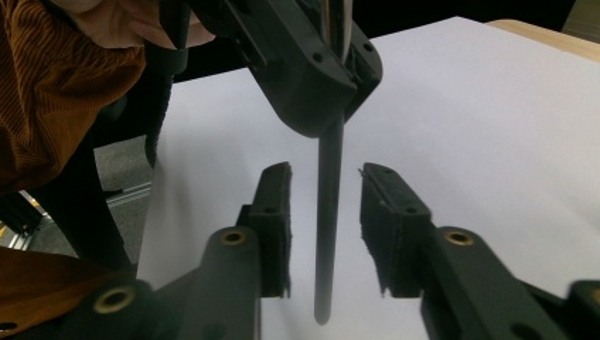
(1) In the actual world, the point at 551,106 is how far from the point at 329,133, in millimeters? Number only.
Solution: 316
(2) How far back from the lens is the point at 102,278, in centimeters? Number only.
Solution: 34.8
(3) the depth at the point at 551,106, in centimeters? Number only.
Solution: 29.7
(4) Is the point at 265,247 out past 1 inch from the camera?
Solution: Yes.
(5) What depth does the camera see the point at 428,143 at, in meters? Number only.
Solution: 0.283
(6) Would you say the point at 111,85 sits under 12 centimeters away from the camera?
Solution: No.
